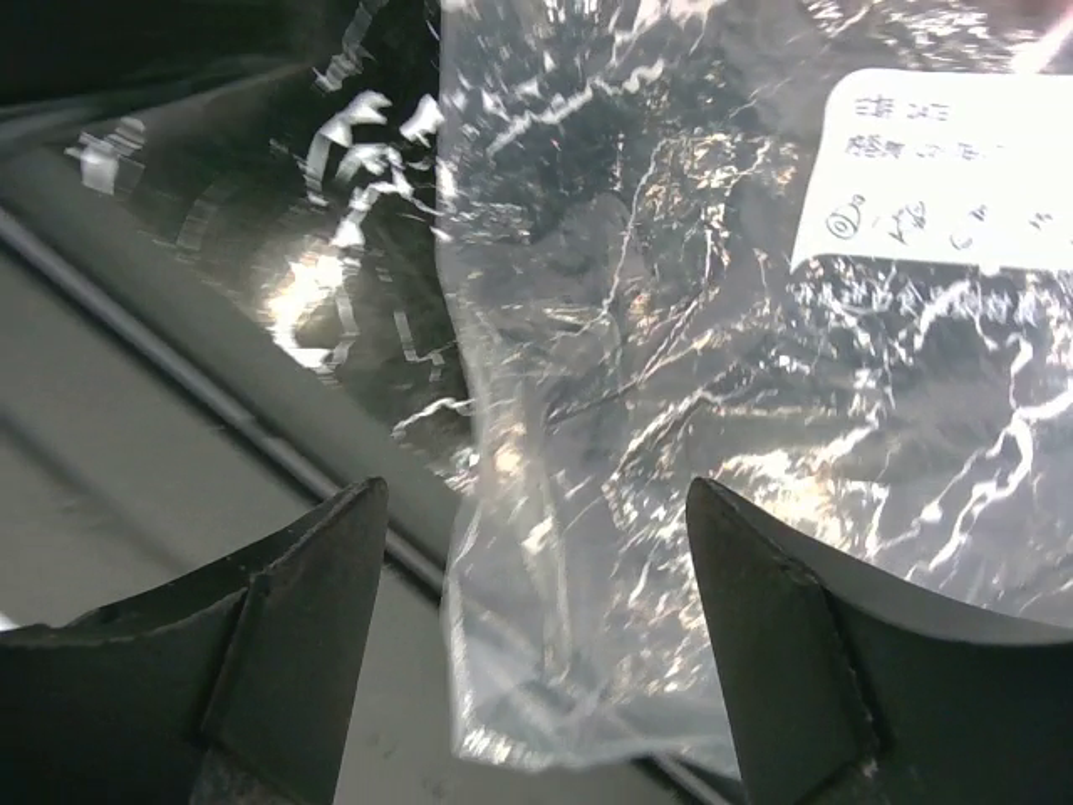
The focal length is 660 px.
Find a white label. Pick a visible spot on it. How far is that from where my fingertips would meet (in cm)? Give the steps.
Where the fingertips would meet: at (535, 495), depth ~ 14.9 cm
White label: at (941, 166), depth ~ 20.1 cm
Ahead = object depth - fingertip depth = 20.1 - 14.9 = 5.2 cm
Right of the fingertips ~ 12.5 cm
Down from the fingertips ~ -9.4 cm
Total distance = sqrt(ahead**2 + right**2 + down**2) = sqrt(5.2**2 + 12.5**2 + (-9.4)**2) = 16.5 cm
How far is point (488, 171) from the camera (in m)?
0.209
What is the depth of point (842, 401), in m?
0.218
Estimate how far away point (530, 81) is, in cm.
20.3
